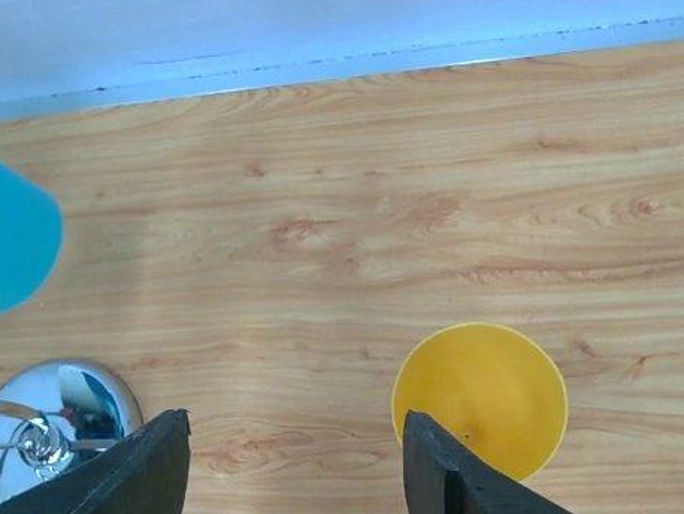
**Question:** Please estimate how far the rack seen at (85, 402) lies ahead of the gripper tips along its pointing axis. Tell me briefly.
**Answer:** Approx. 211 millimeters.

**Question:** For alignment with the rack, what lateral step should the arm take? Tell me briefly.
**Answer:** Approximately 180 millimeters left.

